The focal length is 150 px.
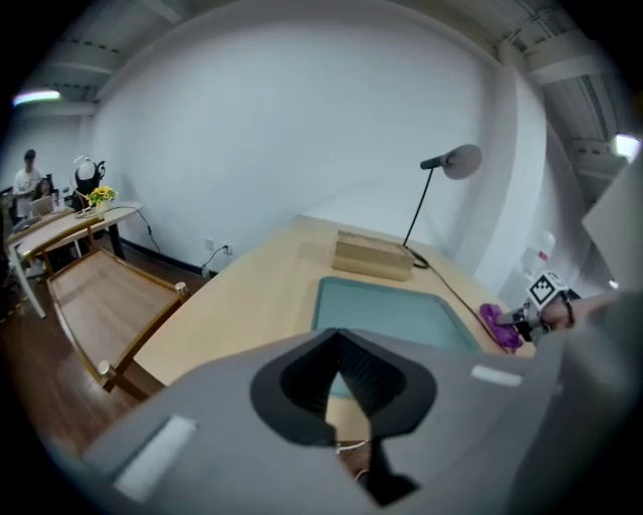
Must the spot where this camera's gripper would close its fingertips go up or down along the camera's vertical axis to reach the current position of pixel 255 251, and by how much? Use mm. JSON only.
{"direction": "up", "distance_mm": 64}

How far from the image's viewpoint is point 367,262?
1.247 feet

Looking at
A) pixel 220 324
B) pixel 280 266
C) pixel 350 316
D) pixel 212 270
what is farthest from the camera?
pixel 212 270

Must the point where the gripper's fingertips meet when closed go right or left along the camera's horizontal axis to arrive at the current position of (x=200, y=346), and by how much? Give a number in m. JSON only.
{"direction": "left", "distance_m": 0.163}

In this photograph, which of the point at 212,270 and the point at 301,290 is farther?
the point at 212,270

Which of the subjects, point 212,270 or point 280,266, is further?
point 212,270

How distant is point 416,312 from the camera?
0.299 meters

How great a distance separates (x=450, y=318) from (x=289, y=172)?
3.395 ft

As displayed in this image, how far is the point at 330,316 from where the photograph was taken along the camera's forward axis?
24.8cm

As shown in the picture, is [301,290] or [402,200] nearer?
[301,290]

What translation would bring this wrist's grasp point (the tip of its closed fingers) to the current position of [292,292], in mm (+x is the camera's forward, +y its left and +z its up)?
(178, 68, -18)

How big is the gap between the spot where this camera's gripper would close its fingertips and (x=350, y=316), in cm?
16.2

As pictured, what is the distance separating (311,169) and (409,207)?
2.262 feet

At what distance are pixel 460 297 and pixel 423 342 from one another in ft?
1.096

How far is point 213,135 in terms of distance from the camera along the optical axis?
748mm

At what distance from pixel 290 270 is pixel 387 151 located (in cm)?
93.2

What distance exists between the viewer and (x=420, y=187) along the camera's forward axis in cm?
85.5

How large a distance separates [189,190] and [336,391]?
4.852 feet

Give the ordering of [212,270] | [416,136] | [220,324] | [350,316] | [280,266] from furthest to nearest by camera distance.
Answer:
[212,270]
[416,136]
[280,266]
[350,316]
[220,324]

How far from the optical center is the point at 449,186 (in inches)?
32.02

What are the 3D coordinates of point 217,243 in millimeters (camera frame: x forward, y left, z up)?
(1081, 862, 97)

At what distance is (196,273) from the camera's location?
4.003 feet

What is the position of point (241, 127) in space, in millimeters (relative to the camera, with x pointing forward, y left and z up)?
(739, 536, 845)

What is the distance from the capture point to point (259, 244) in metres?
0.451

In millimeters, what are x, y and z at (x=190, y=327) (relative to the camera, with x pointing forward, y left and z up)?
(157, 184, -99)

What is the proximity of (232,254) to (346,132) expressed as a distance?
1.198 m

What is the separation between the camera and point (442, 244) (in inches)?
39.06
